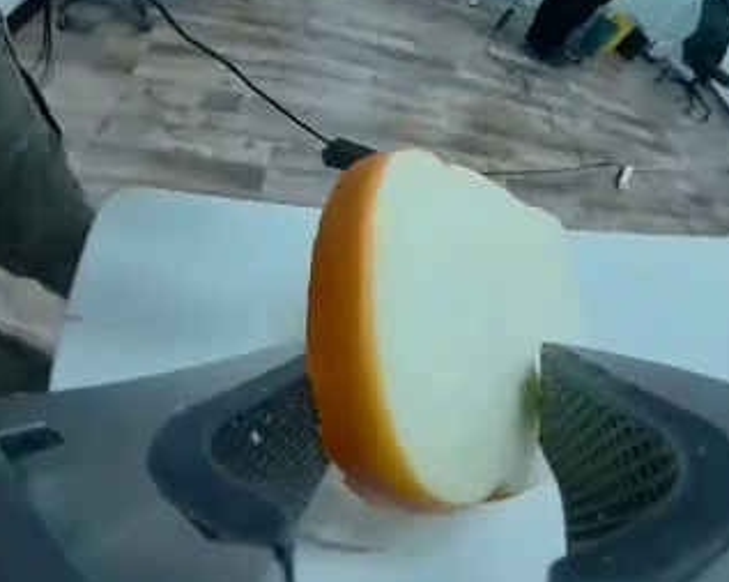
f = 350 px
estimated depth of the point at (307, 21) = 4 feet.
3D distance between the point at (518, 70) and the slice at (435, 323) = 7 feet.
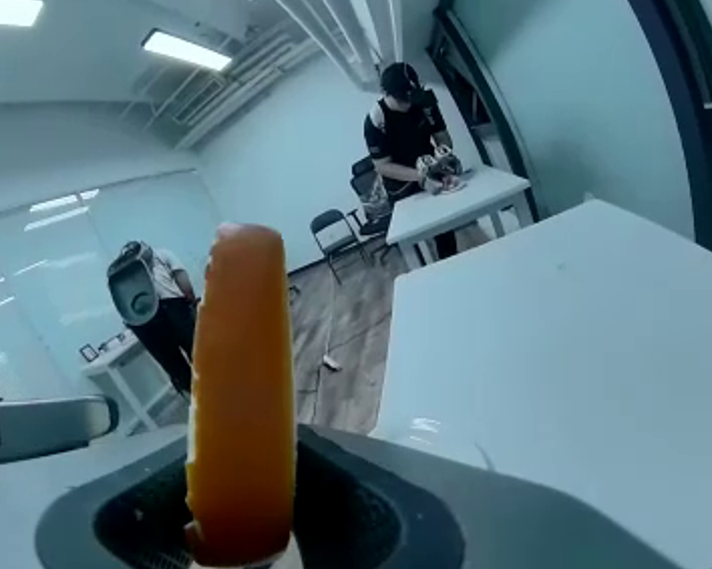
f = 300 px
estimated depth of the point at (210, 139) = 13 feet.
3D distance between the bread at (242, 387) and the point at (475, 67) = 8 feet.
